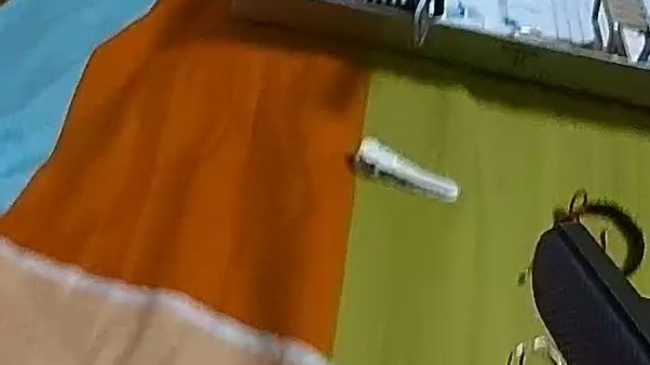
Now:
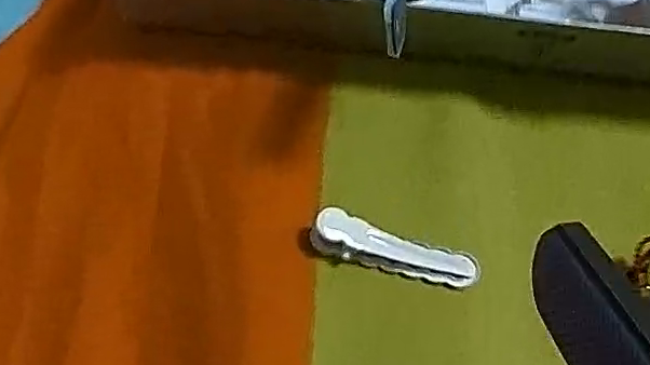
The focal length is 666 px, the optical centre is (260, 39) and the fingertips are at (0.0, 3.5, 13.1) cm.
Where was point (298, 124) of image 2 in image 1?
[349, 92]
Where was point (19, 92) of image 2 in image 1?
[146, 57]
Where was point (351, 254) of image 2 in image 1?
[379, 173]
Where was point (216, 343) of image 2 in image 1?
[288, 217]
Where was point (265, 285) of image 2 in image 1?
[322, 187]
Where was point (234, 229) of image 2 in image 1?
[303, 151]
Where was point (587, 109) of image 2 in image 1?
[550, 107]
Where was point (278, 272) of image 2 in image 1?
[331, 180]
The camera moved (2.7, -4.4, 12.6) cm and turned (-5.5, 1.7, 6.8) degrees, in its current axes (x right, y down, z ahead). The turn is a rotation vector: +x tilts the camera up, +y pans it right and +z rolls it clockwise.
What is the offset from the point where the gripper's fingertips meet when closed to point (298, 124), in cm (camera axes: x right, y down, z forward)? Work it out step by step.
In image 1: (349, 92)
Lens distortion: small
Without the rotation = (349, 92) rotated by (5.5, -1.7, -6.8) degrees = (331, 18)
Parallax in y = 18 - 124 = -106 px
Pixels from centre = 18 - 39 = -21 px
Depth = (focal length · move down - pixels from centre · move ahead) / parallax = (666 · (-4.4) - (-21) · 12.6) / (-106) = (-2930.4 - (-264.6)) / (-106) = -2665.8 / (-106) = 25.1 cm
Right of the camera = (x - centre x) · depth / focal length = (298 - 260) · 25.1 / 666 = 1.4 cm
Down from the camera = (y - centre y) · depth / focal length = (124 - 39) · 25.1 / 666 = 3.2 cm
Offset = (right, down, depth) - fingertips = (1.4, 3.2, 25.1) - (0.0, 3.5, 13.1) = (1.4, -0.3, 12.0) cm
Between the fingers? no
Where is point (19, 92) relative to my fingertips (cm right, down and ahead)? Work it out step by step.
In image 1: (146, 57)
Lens distortion: too large to triangulate
Depth ≈ 30.2 cm
Right of the camera ≈ -11.4 cm
Down from the camera ≈ 2.5 cm
Offset = (right, down, depth) - fingertips = (-11.4, 2.5, 30.2) - (0.0, 3.5, 13.1) = (-11.4, -1.0, 17.1) cm
Between the fingers? no
